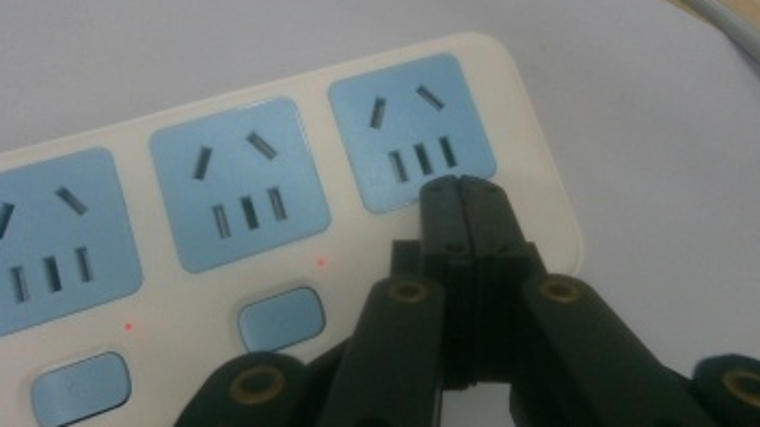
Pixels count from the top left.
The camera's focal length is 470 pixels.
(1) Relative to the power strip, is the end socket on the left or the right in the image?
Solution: right
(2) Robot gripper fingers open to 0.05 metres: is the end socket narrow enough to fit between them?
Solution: yes
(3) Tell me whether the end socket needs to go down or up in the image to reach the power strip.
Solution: down
